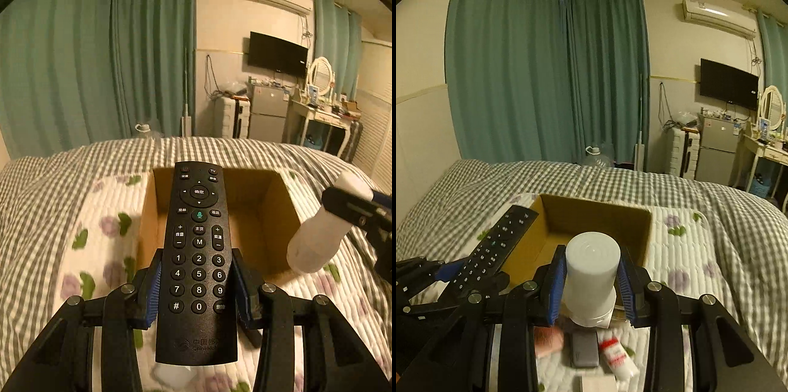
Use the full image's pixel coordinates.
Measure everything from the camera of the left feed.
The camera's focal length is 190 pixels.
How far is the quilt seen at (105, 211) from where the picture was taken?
0.34 m
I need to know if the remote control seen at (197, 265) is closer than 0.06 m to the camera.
no
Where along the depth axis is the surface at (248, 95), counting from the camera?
1.57 m
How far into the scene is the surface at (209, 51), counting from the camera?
1.57 m
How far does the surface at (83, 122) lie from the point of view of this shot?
1.20 m
